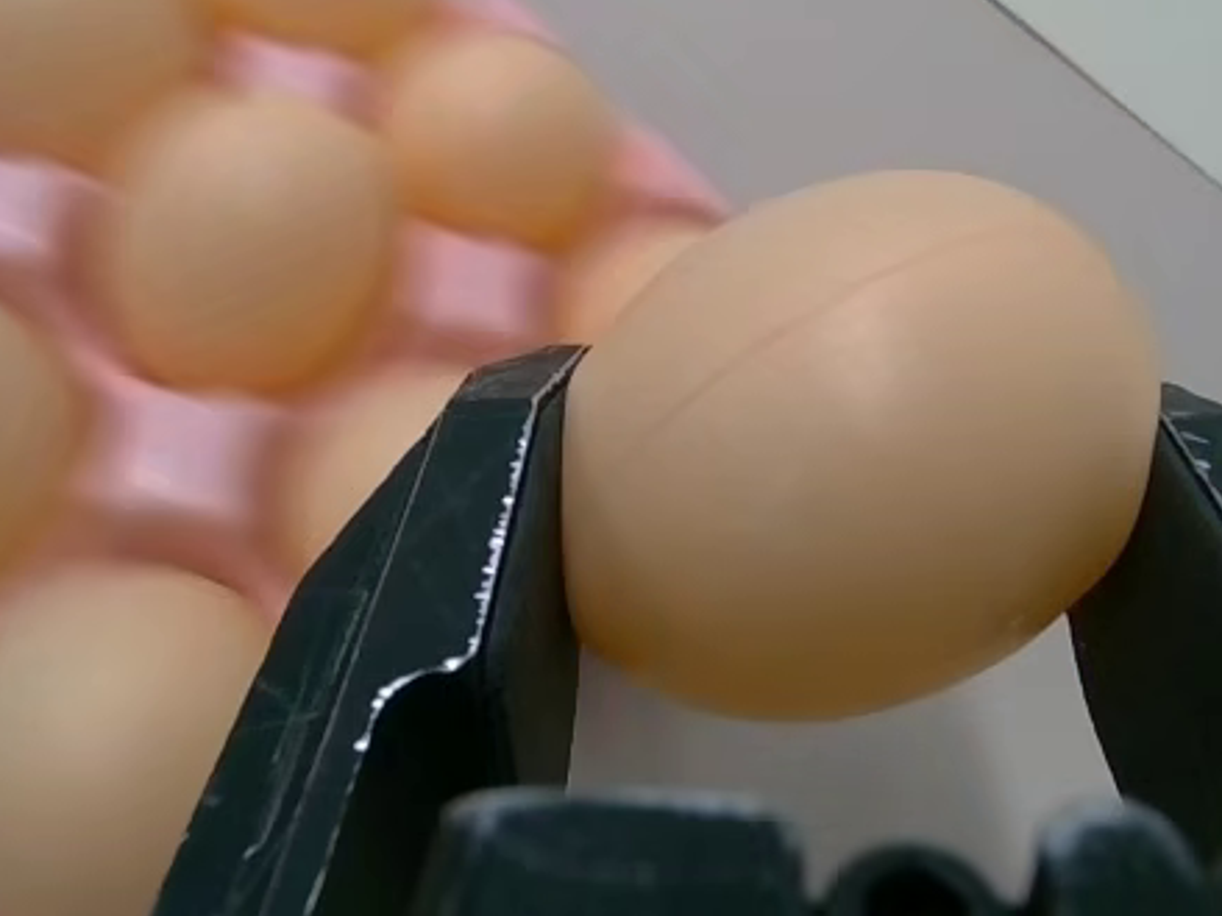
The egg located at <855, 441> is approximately 0.041m in width.
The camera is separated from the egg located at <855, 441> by 0.069m.
